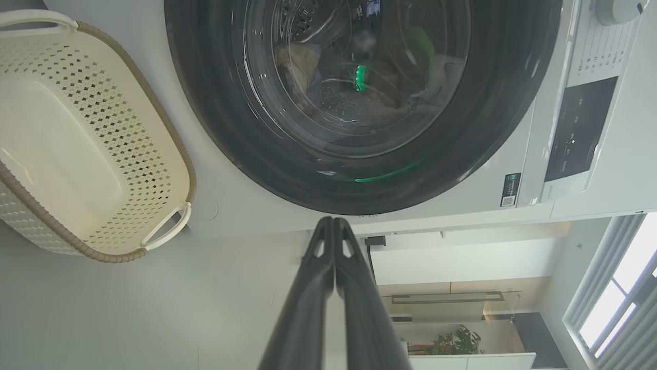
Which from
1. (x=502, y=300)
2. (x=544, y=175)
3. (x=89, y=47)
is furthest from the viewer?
(x=502, y=300)

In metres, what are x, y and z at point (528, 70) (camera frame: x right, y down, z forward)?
(0.242, -0.156, 0.297)

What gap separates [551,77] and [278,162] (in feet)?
1.361

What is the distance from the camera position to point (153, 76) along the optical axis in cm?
34.1

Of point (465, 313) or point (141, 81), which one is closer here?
point (141, 81)

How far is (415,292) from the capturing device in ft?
12.453

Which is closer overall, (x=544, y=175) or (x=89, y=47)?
(x=89, y=47)

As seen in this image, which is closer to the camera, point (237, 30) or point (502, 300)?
point (237, 30)

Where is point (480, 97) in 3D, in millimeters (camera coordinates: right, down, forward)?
(197, -133, 326)

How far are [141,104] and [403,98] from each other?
38.1 cm

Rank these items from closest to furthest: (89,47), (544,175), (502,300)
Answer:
(89,47) < (544,175) < (502,300)

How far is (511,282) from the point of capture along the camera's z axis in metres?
3.441

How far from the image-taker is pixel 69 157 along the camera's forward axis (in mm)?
336

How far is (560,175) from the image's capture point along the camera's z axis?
0.440 m

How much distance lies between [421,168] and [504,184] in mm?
185

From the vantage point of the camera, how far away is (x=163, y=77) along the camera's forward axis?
346mm

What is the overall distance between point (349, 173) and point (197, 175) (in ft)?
0.923

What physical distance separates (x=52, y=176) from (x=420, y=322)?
4.772m

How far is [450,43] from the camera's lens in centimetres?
32.5

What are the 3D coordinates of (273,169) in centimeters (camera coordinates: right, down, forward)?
(-8.6, -4.4, 38.3)

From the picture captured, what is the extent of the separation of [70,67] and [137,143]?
12.6 cm

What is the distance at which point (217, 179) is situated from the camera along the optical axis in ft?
1.510

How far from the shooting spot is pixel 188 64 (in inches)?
12.65
